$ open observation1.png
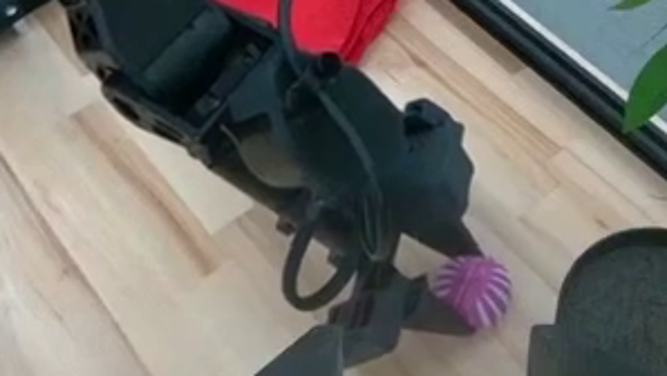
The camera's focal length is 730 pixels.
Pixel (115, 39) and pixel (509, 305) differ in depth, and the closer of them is pixel (115, 39).
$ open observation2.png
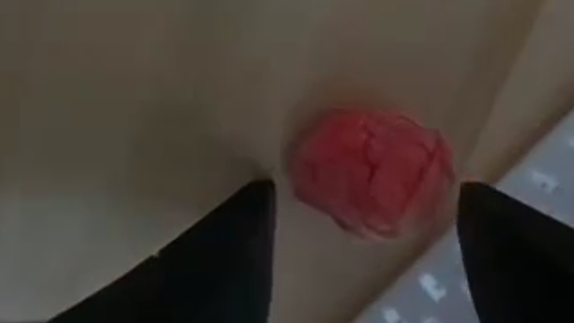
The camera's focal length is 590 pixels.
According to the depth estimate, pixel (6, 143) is 0.088 m from the camera.
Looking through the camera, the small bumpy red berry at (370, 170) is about 0.101 m away.
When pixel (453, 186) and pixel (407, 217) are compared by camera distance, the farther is pixel (453, 186).
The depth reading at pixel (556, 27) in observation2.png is 0.122 m.
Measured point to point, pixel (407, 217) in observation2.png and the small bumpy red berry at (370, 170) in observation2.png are 0.012 m apart.
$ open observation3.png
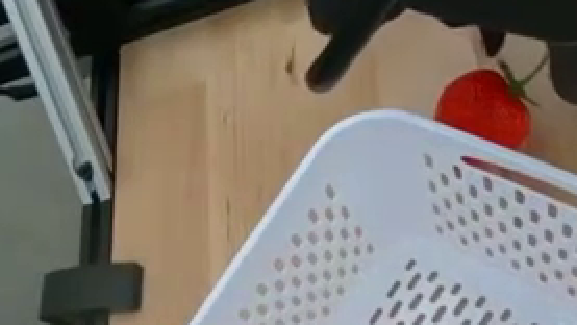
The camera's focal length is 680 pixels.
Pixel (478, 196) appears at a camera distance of 0.245 m.
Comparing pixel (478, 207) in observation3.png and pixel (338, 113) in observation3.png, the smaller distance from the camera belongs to pixel (478, 207) in observation3.png.
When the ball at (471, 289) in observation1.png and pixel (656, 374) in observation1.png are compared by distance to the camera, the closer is pixel (656, 374) in observation1.png.
